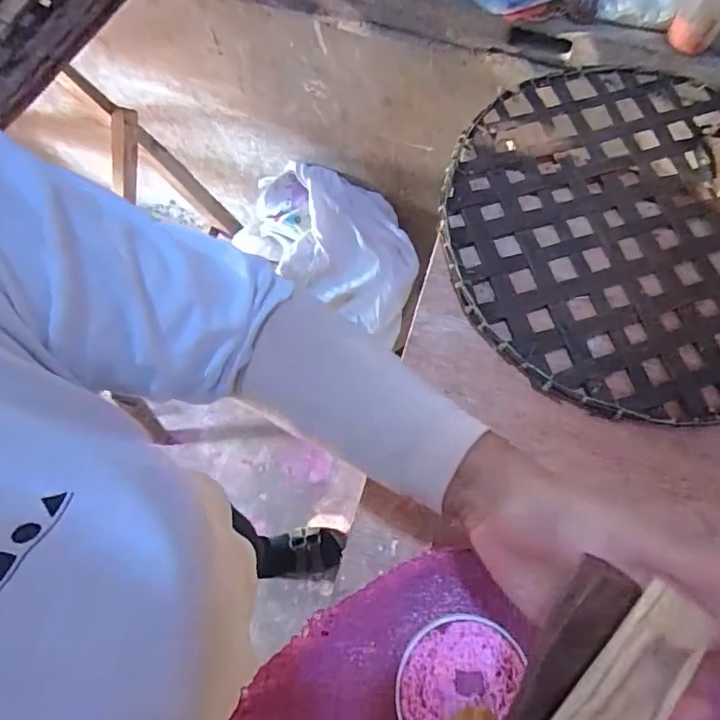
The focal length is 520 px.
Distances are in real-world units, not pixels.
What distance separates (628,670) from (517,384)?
0.262 metres

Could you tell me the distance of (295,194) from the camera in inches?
44.86

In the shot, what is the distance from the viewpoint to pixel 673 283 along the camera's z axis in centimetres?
44.2

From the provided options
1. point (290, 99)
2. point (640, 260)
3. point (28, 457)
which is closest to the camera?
point (28, 457)

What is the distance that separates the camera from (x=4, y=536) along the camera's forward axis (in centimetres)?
23.0

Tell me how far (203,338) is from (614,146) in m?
0.449

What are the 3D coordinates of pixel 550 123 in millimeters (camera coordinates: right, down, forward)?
(198, -246, 503)

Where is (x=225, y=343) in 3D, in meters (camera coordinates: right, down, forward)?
(-0.074, -0.011, 0.303)

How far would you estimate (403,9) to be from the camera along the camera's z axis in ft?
2.503

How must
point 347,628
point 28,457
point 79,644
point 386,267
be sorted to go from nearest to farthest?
point 28,457 < point 79,644 < point 347,628 < point 386,267

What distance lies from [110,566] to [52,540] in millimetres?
33

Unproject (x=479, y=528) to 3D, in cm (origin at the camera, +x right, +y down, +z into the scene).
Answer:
(6.5, 8.8, 27.5)

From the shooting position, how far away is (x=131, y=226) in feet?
0.904

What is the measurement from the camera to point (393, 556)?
15.29 inches

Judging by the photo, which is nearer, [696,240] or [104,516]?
[104,516]

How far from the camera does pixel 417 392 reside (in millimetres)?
300

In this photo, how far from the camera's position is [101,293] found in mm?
254

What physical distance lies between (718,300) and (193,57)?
99.5 cm

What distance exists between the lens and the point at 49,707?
246mm

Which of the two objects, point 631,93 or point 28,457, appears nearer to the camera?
point 28,457

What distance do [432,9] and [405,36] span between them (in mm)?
71

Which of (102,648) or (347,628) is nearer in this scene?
(102,648)

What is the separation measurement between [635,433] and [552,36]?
64.0 centimetres
